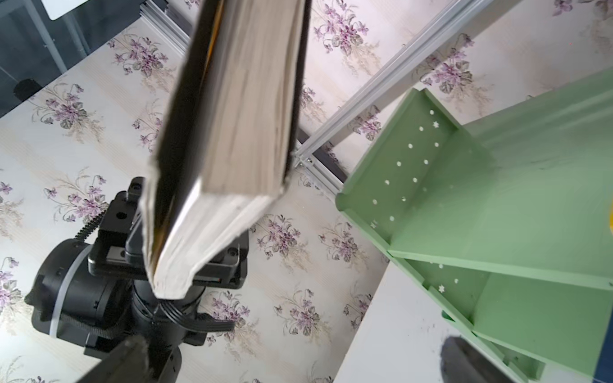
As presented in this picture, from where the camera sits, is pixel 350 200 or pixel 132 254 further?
pixel 350 200

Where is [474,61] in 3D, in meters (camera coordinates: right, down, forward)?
(0.275, -0.200, 0.507)

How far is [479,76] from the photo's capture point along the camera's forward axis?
0.521 m

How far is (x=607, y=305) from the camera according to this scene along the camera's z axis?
1.002 ft

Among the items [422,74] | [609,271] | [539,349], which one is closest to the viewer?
[609,271]

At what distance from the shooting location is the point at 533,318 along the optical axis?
352mm

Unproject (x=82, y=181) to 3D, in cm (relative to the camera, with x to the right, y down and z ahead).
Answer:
(-51.4, -2.2, 66.3)

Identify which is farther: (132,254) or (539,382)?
(539,382)

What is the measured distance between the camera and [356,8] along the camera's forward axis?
0.552 meters

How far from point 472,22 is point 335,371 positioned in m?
0.800

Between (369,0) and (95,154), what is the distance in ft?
2.198

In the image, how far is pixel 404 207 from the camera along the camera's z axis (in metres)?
0.394

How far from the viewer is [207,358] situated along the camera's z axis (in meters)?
0.702

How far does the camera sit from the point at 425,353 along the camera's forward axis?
59.1 cm

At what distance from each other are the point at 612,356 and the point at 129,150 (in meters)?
0.847

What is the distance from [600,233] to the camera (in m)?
0.192

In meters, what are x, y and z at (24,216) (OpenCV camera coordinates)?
(-0.595, 0.048, 0.607)

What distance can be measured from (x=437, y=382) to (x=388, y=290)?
0.752 metres

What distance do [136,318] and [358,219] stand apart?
9.77 inches

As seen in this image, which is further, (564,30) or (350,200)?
(564,30)

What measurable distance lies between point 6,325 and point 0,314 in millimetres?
23

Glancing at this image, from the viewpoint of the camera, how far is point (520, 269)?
221 millimetres

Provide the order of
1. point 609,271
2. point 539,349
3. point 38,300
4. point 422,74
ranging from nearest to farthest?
point 609,271
point 38,300
point 539,349
point 422,74
